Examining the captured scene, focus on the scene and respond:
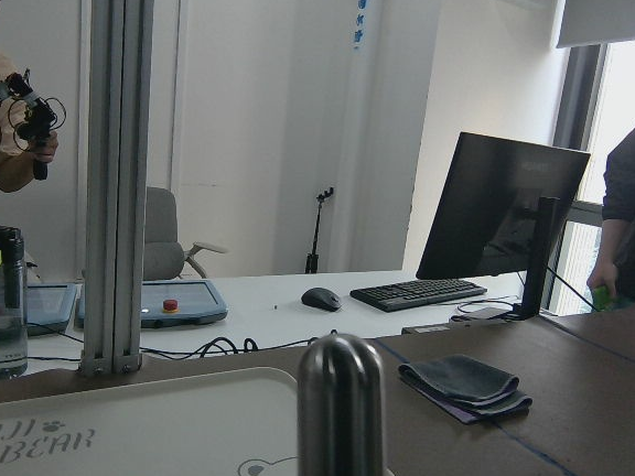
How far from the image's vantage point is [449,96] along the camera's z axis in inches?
95.91

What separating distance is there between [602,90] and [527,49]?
0.537 m

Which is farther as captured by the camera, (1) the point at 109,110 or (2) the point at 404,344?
(2) the point at 404,344

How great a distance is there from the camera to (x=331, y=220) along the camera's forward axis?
10.010 ft

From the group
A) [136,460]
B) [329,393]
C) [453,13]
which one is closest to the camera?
[329,393]

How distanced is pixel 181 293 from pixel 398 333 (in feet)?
1.665

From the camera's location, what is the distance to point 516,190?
1.170m

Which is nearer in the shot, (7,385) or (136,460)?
(136,460)

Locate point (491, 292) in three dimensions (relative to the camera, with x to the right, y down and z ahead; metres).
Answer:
(0.544, 0.171, 1.621)

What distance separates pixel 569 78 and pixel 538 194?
1.975m

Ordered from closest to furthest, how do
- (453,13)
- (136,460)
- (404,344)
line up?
(136,460), (404,344), (453,13)

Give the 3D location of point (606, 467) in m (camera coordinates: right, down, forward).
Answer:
(0.304, 0.242, 0.541)

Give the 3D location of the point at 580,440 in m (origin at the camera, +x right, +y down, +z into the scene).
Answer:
(0.301, 0.232, 0.590)

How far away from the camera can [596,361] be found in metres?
0.837

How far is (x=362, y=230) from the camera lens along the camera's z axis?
9.063ft

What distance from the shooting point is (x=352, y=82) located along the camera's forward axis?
260.8cm

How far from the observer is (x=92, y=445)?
0.478 m

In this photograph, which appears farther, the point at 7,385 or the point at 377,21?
the point at 377,21

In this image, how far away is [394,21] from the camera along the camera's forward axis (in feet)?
8.175

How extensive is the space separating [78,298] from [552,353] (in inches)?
38.15

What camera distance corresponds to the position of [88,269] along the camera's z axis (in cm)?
58.4

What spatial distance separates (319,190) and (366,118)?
550 millimetres

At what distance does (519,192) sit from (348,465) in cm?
116.5
